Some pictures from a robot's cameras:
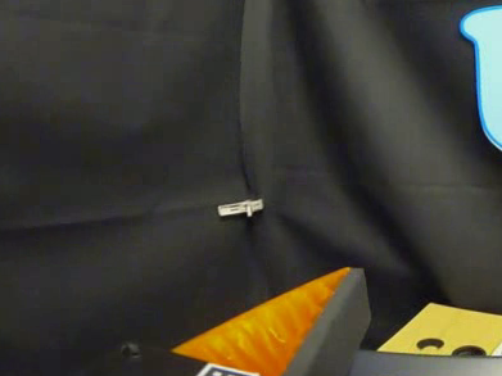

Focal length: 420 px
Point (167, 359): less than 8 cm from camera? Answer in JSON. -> {"answer": false}
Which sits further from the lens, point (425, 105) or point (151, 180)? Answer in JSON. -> {"answer": "point (151, 180)"}
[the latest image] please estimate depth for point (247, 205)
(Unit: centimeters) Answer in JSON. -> {"answer_cm": 93.8}
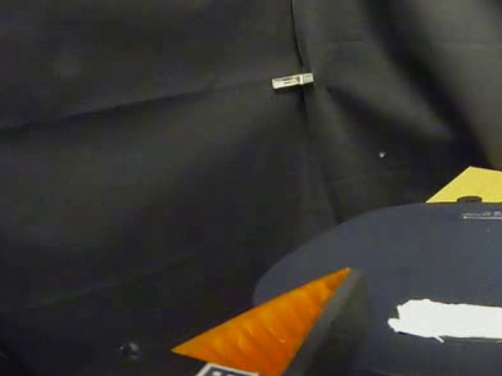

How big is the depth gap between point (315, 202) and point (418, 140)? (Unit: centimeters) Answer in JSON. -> {"answer_cm": 21.9}
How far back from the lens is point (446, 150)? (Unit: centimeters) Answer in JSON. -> {"answer_cm": 82.2}
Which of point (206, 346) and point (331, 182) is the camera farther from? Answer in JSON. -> {"answer": "point (331, 182)"}
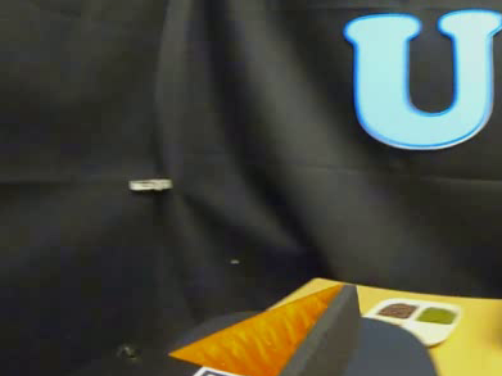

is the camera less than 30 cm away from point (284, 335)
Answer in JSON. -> {"answer": true}
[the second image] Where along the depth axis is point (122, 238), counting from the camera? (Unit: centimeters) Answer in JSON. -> {"answer_cm": 84.6}
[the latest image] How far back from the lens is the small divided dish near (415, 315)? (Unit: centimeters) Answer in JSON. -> {"answer_cm": 70.9}
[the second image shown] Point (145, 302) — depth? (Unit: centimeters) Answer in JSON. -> {"answer_cm": 89.8}
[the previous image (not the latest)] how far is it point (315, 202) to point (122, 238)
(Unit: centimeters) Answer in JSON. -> {"answer_cm": 51.7}
